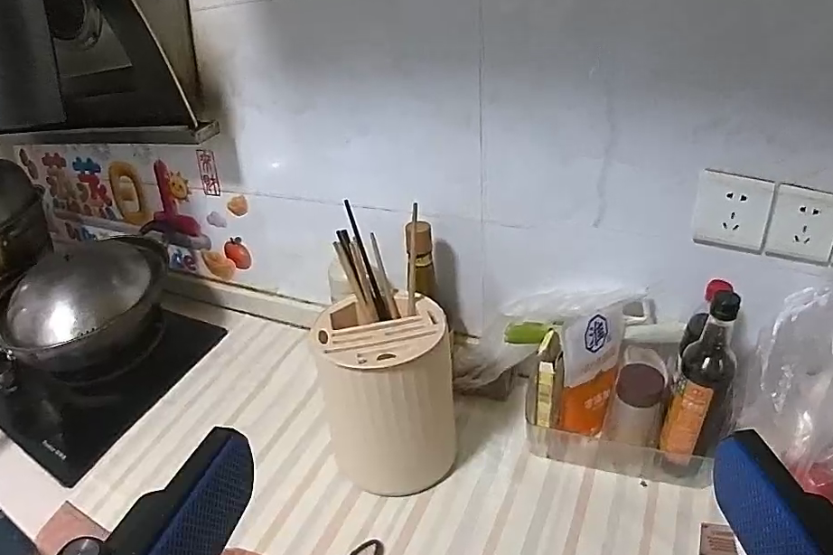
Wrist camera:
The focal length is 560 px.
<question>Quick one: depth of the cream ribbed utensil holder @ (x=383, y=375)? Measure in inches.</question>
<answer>20.4 in</answer>
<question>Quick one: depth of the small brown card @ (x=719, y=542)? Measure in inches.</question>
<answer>21.4 in</answer>
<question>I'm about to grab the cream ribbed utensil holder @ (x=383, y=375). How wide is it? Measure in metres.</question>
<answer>0.134 m</answer>
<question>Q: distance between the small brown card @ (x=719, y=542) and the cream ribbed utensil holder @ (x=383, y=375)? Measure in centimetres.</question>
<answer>42.5 cm</answer>
